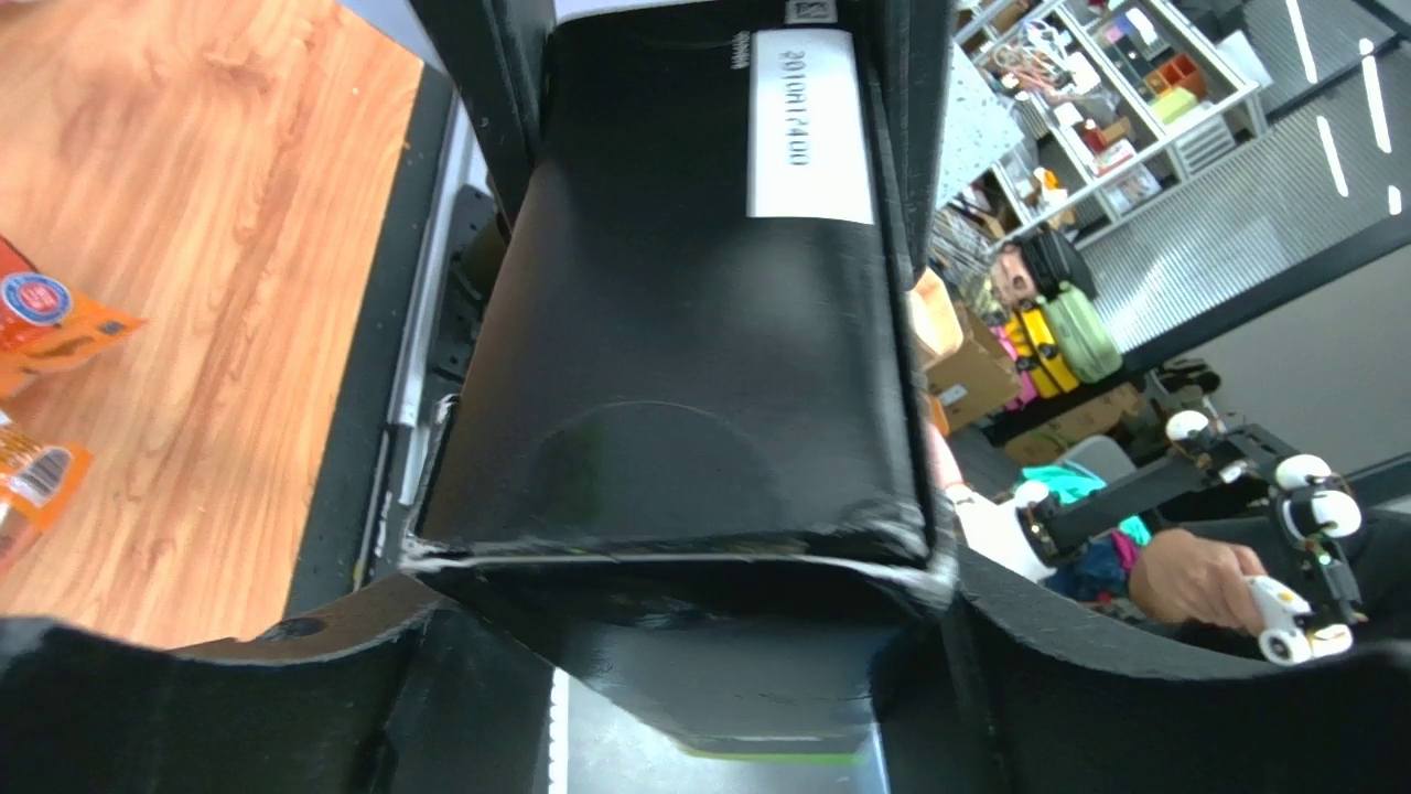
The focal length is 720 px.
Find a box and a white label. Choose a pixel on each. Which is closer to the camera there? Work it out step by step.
Box: pixel (1095, 417), depth ≈ 393.6 cm
White label: pixel (810, 183), depth ≈ 8.6 cm
Compare the depths: 8.6 < 393.6
Closer: white label
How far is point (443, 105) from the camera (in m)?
0.65
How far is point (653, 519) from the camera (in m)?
0.06
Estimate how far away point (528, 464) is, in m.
0.07
